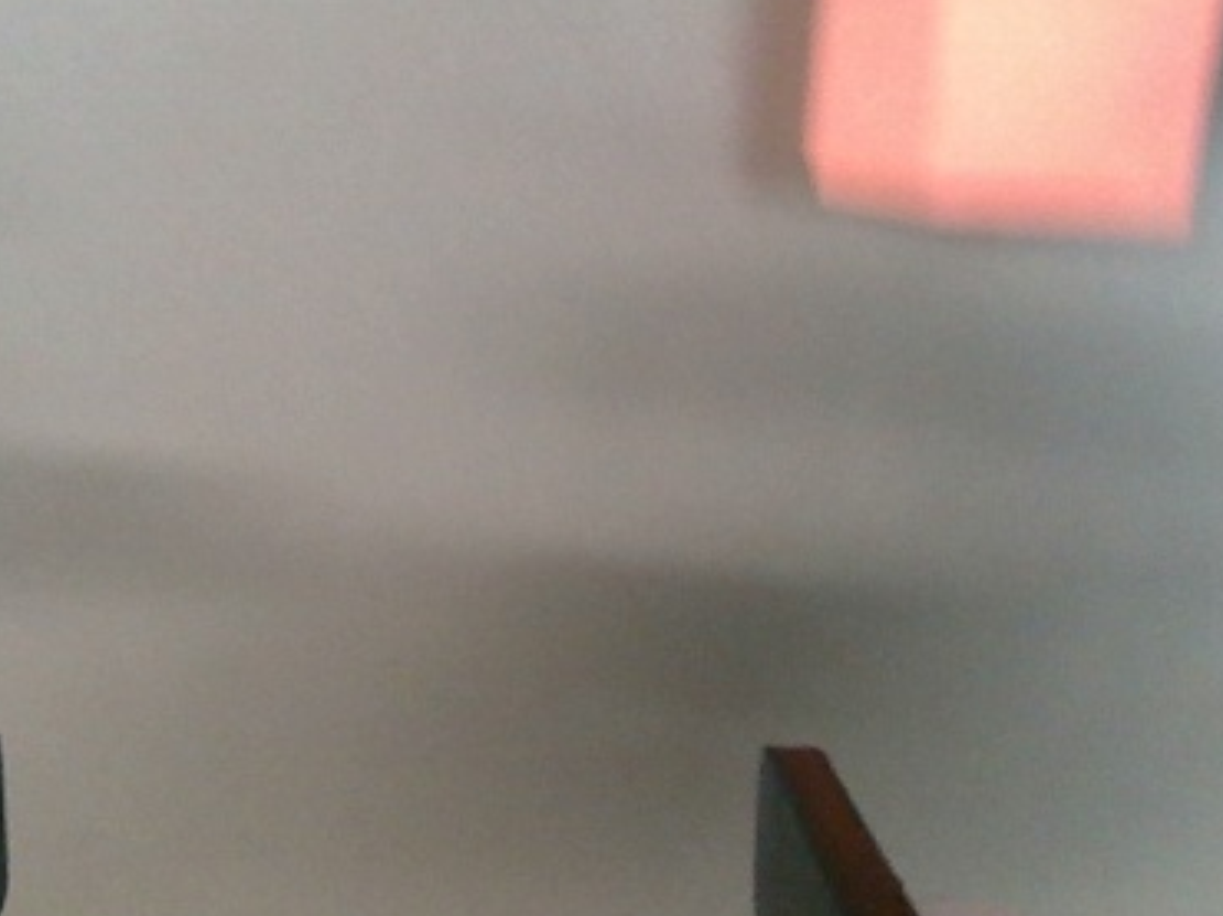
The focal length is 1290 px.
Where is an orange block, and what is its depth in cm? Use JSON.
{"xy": [1023, 11], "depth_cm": 24.3}
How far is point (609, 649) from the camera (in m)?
0.328
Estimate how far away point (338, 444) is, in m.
0.310
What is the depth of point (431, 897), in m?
0.335
